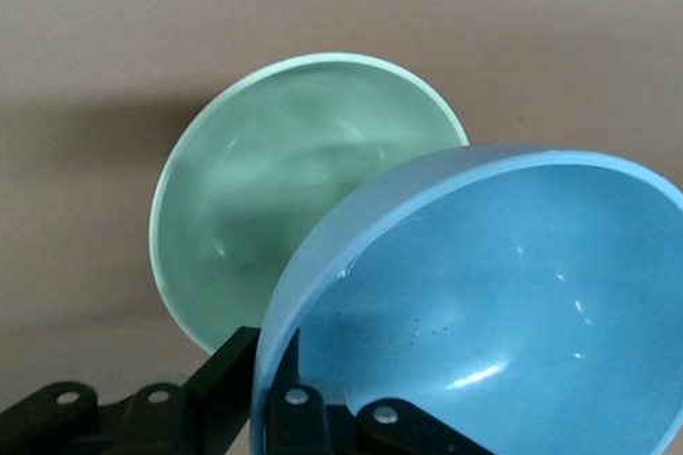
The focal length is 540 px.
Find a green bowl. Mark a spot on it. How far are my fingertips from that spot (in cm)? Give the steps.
Where the fingertips would meet: at (260, 357), depth ≈ 16.4 cm
Green bowl: at (262, 191), depth ≈ 25.1 cm
Ahead = object depth - fingertip depth = 25.1 - 16.4 = 8.7 cm
Right of the fingertips ≈ -0.4 cm
Down from the fingertips ≈ -4.5 cm
Total distance = √(ahead² + right² + down²) = √(8.7² + (-0.4)² + (-4.5)²) = 9.8 cm
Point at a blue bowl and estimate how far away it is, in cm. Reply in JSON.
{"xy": [510, 315], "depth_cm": 17.8}
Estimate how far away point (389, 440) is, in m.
0.10
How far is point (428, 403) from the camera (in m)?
0.18
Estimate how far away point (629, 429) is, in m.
0.15
